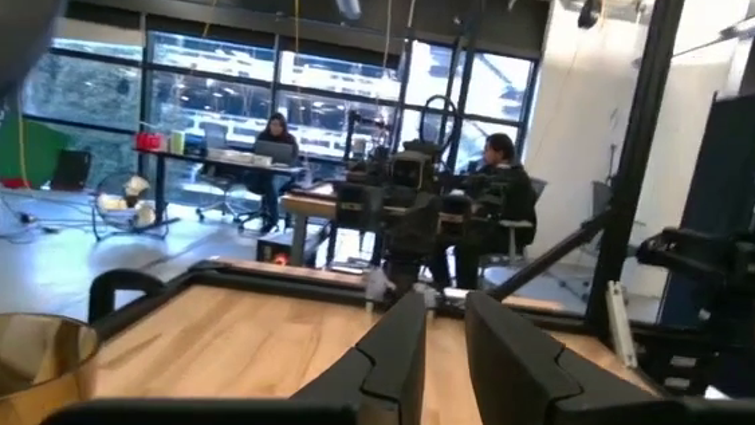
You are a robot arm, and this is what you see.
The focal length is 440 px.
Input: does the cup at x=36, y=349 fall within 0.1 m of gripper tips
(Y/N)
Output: N
